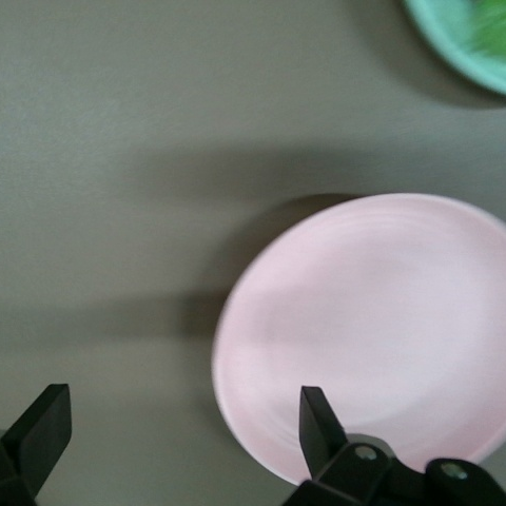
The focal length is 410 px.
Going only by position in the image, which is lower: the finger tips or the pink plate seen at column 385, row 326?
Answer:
the finger tips
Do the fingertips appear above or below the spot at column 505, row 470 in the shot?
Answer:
above
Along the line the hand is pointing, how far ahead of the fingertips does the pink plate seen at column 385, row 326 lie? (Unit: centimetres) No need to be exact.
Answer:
about 10 cm
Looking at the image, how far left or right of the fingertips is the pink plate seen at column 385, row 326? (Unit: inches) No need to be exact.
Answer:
right by 5 in
